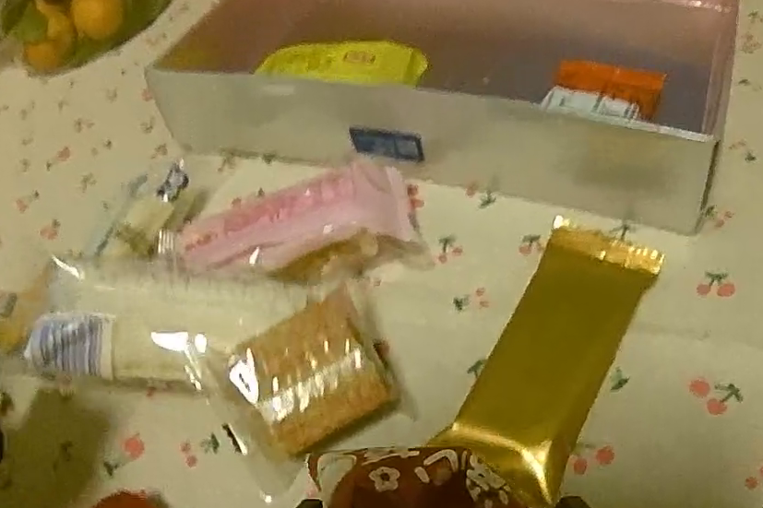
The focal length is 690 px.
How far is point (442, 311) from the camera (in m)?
0.237
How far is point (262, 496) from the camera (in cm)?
20.3
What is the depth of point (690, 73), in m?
0.305
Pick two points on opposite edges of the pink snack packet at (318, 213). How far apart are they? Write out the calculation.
True size ≈ 8.9 cm
Edge pixels: (174, 243), (407, 196)
Size in the image = √((407 − 174)² + (243 − 196)²) = 238 px
